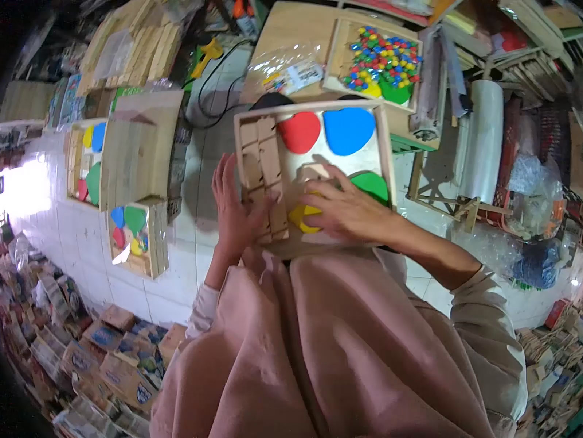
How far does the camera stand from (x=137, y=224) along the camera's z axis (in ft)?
2.16

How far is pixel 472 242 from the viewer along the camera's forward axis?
79.3 centimetres

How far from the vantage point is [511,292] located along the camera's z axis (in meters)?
0.95

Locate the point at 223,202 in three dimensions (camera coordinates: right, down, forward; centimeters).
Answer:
(-10.7, -2.5, 33.9)

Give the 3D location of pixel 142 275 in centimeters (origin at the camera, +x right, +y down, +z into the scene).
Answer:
(-57.1, 20.6, 68.9)

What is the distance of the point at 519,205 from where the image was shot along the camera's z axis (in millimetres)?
543

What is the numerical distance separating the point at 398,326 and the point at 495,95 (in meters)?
0.88

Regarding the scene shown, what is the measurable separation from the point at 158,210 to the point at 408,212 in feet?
3.42

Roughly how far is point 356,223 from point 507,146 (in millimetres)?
883

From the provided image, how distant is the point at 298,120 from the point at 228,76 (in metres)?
0.72

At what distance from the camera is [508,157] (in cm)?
55.2

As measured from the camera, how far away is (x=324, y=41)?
1.665ft

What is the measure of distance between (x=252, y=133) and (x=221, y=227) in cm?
16.5

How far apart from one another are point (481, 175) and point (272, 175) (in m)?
0.70

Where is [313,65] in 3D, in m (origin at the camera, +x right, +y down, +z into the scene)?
(0.048, -0.424, 0.515)

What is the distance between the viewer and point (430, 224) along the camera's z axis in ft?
3.04

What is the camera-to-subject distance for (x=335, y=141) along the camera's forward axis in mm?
377

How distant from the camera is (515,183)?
19.93 inches
